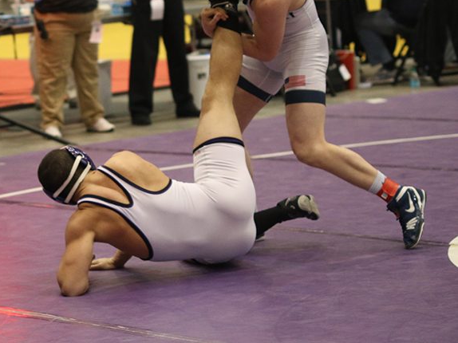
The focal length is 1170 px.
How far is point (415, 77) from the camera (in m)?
11.58
